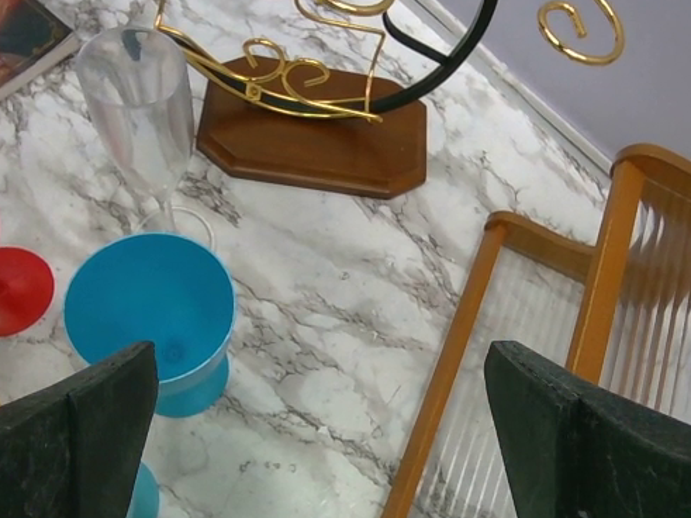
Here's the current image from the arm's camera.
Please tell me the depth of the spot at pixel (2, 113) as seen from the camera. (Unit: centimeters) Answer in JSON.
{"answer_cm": 49.1}
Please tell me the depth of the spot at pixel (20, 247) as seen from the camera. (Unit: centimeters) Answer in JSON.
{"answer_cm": 44.6}
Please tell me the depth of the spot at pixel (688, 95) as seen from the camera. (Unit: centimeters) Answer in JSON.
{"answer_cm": 51.5}
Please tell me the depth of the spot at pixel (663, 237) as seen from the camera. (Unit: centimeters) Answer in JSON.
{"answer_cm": 42.9}
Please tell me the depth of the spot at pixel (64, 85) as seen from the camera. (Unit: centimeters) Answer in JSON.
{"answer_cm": 51.4}
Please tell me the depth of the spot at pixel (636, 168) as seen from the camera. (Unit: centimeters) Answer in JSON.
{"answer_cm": 38.8}
